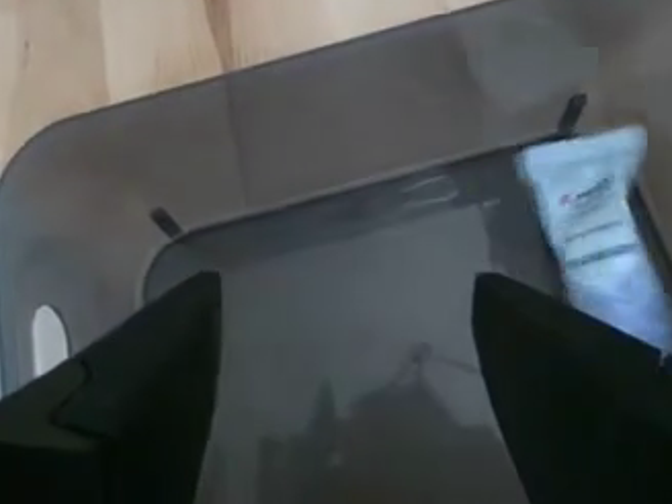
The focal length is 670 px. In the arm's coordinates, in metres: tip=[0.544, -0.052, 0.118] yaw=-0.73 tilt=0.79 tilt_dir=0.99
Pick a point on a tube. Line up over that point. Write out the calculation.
Tube: pixel (593, 218)
Going straight down, the gripper lands at: (379, 399)
Error right in the picture ≈ 0.066 m
Error up in the picture ≈ 0.049 m
Picture right, in the arm's axes = (cos(yaw), sin(yaw)) = (cos(-0.73), sin(-0.73)) = (0.745, -0.667)
Picture up, in the arm's axes = (-sin(yaw), cos(yaw)) = (0.667, 0.745)
Move = error right × picture right + error up × picture up = 0.066 × (0.745, -0.667) + 0.049 × (0.667, 0.745) = (0.082, -0.008) m
Target = tip + move = (0.544, -0.052) + (0.082, -0.008) = (0.626, -0.060) m
Length of the move = √(0.082² + (-0.008)²) = 0.082 m
Lined up before moving (within 0.02 m)? 0.082 ≥ 0.02, so no
